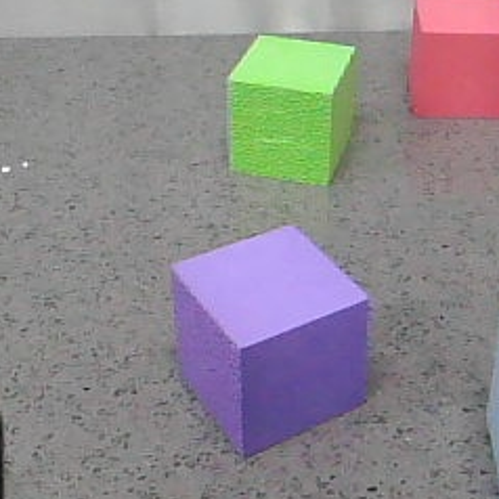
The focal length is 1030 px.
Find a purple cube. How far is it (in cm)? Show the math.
Location: (271, 317)
Edge pixels: (234, 244), (317, 425)
Apparent span = √((317 - 234)² + (425 - 244)²) = 199 px
Real span ≈ 8.3 cm
Depth = focal length × real span / apparent span = 1030 × 8.3 / 199 = 43.0 cm
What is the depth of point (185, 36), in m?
0.75
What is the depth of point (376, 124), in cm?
64.6
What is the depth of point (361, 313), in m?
0.41
